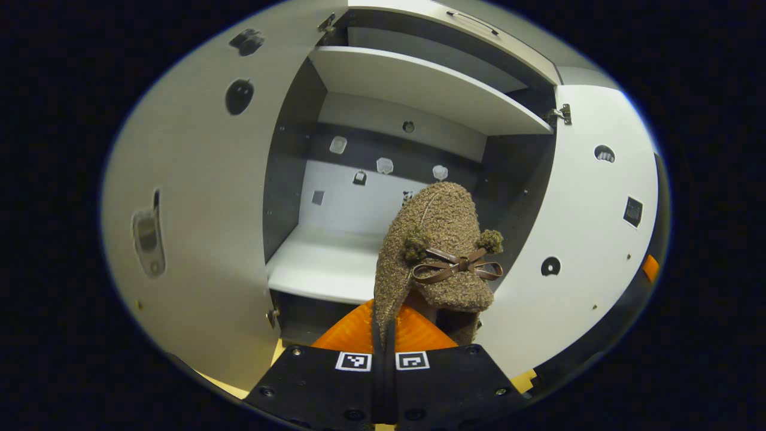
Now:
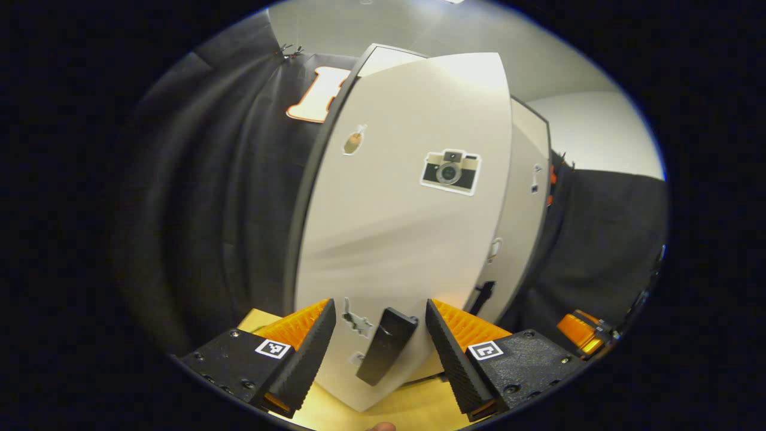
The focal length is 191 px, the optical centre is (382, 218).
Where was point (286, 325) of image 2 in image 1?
moved
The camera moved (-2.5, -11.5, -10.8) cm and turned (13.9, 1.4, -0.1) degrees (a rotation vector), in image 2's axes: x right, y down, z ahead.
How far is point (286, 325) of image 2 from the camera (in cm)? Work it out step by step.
Same point in image 1: it moved, so can't triangulate
Depth by eye ~ 8.5 cm
